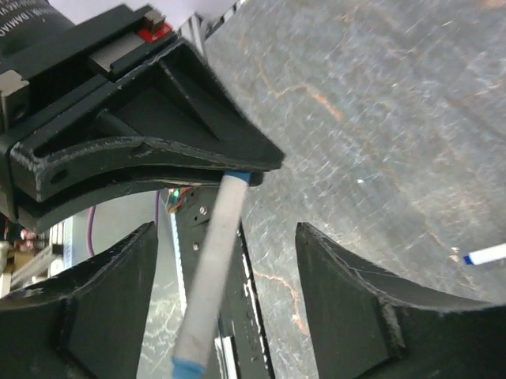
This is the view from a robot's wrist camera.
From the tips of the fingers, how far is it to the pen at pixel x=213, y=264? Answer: Something like 0.7 inches.
